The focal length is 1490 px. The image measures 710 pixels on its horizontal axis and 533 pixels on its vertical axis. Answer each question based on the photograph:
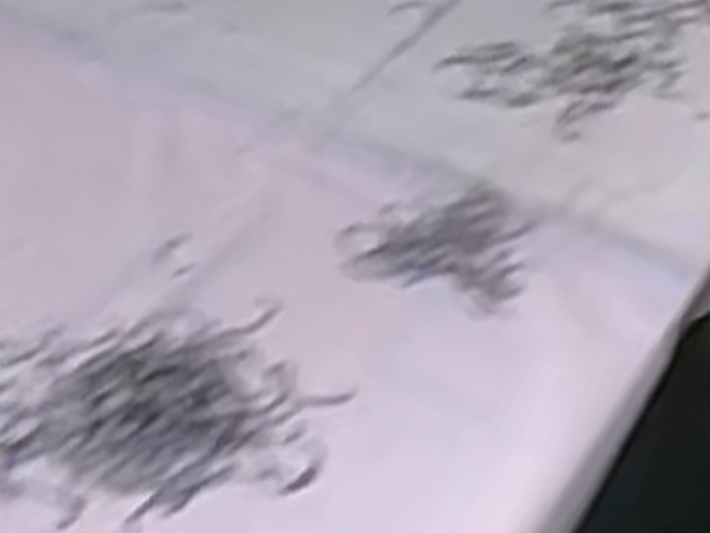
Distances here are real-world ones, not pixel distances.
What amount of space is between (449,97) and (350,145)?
0.09 meters

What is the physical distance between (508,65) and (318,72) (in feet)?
0.43

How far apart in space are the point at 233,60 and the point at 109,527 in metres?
0.43

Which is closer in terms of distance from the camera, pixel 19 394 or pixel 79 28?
pixel 19 394

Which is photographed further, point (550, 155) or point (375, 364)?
point (550, 155)

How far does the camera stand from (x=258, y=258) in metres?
0.85

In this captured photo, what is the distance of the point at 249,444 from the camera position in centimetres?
73.4

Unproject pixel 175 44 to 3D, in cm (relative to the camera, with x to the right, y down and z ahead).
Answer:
(-12.8, -15.8, 105.9)

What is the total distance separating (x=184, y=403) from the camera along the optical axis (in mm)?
747

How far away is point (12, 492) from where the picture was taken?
717 millimetres

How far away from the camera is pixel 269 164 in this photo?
92.2 cm

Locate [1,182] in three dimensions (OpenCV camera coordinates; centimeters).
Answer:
(-21.7, -5.2, 92.1)

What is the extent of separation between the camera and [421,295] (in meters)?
0.83

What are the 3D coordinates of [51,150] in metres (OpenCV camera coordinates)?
(-0.192, -0.074, 0.949)

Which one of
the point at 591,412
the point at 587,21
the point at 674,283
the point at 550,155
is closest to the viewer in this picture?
the point at 591,412

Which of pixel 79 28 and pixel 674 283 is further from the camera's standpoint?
pixel 79 28

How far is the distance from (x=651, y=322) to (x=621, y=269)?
0.04m

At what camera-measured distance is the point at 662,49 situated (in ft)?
3.38

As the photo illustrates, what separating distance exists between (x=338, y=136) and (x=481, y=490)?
0.31 metres

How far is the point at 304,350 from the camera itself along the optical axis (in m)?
0.79

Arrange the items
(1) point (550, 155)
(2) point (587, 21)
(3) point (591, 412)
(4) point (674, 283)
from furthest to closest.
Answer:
(2) point (587, 21) → (1) point (550, 155) → (4) point (674, 283) → (3) point (591, 412)

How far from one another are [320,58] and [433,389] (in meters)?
0.35

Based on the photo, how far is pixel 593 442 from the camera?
2.430 feet
